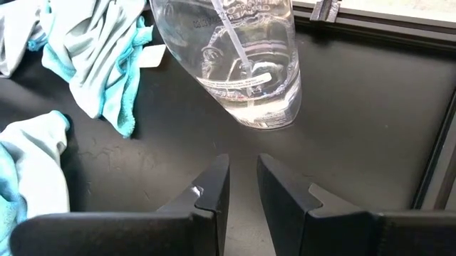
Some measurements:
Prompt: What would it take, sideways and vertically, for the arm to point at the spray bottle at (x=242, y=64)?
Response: Go 0.1 cm left and 4.2 cm up.

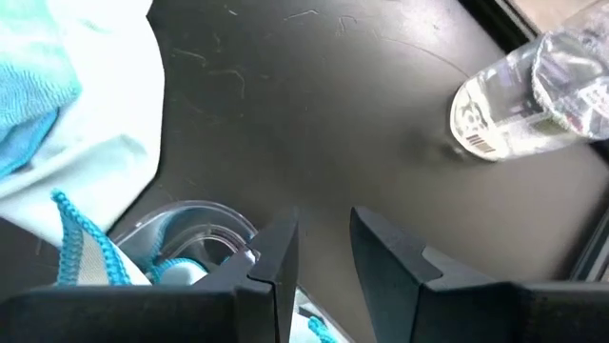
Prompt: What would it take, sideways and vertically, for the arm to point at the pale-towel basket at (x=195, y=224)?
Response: Go 8.7 cm left and 5.8 cm down.

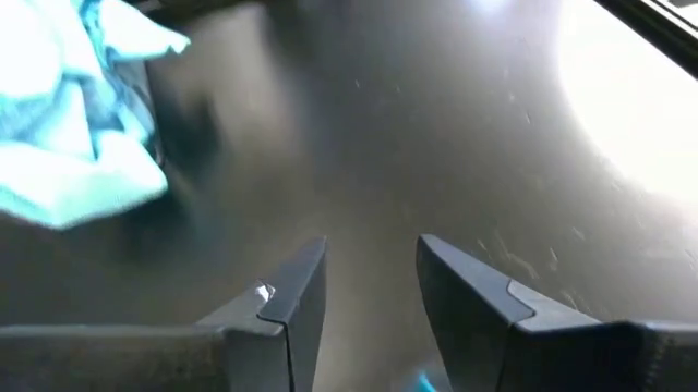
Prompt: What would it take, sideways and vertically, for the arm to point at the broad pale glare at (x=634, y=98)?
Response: Go 26.2 cm right and 2.5 cm up.

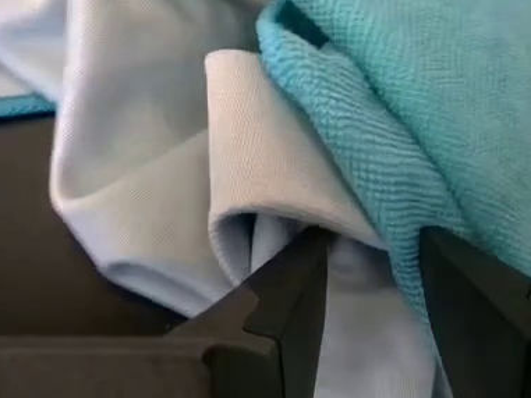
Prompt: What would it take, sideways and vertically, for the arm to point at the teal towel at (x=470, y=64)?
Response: Go 2.5 cm right and 4.0 cm up.

